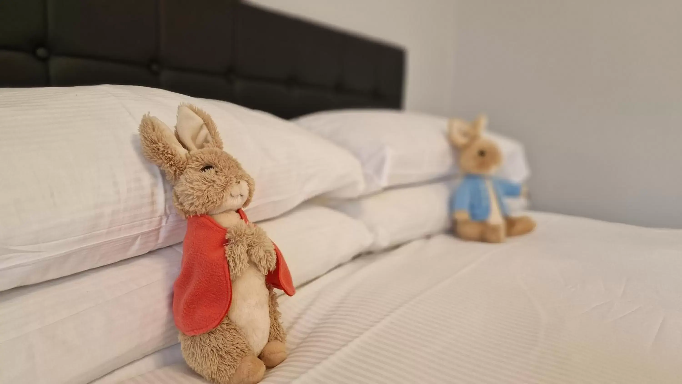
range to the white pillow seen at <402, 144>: 93 cm
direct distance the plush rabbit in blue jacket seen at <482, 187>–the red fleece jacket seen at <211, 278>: 64 cm
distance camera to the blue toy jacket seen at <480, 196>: 98 cm
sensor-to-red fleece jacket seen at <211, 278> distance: 52 cm
